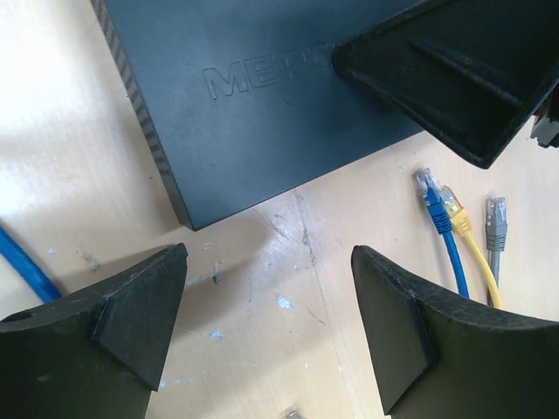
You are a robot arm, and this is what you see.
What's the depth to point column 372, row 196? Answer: 21 cm
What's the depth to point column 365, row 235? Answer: 21 cm
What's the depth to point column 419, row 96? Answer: 13 cm
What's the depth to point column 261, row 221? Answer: 17 cm
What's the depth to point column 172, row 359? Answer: 15 cm
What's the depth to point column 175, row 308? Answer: 14 cm
